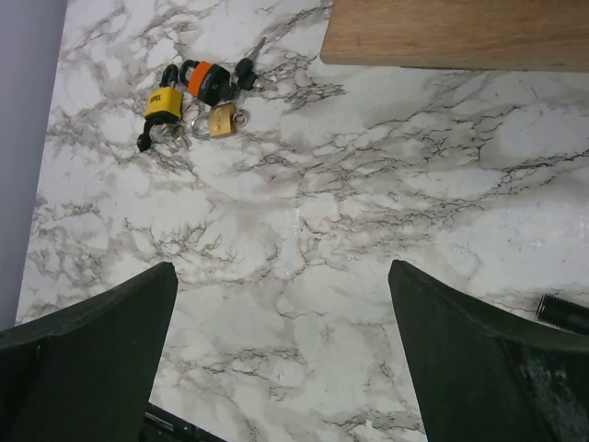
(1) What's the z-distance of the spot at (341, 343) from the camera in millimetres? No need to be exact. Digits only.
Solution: 336
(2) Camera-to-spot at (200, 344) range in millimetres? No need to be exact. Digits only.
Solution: 414
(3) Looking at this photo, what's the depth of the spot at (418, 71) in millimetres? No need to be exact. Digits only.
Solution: 326
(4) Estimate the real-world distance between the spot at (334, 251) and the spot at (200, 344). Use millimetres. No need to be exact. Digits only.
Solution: 197
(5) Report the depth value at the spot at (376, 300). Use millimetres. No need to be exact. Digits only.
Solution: 324
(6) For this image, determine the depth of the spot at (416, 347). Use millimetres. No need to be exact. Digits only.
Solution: 121
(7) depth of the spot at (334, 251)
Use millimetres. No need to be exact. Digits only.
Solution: 348
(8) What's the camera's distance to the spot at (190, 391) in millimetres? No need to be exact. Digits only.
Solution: 415
